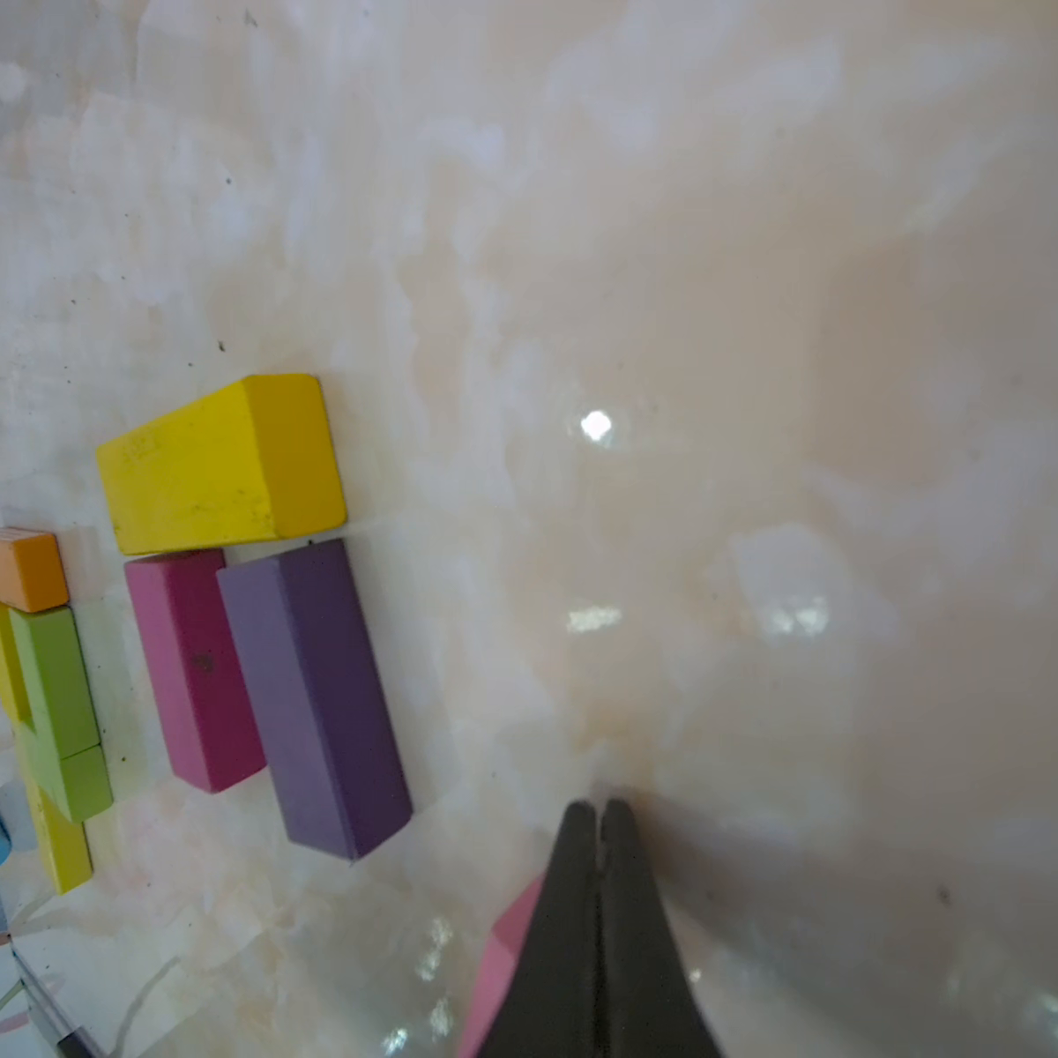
[INFO] width of the purple block at pixel (295, 611) in scene (cm): 2.9
[INFO] approx. length of the purple block at pixel (295, 611) (cm): 6.0
[INFO] the yellow block at pixel (225, 472) depth (from camera) (cm): 12.1
